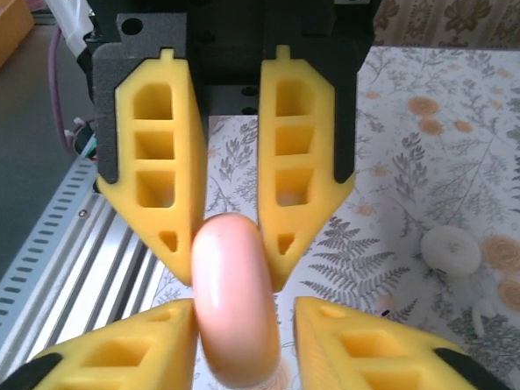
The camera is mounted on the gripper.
**Scanning the image from right to left, would you reach the pale round earbud at pixel (x=450, y=248) after or before the gripper?**
before

**Nudging the pale round earbud at pixel (x=450, y=248) so it sits nearer the image's vertical centre line means moving it which way, left or right?**
left

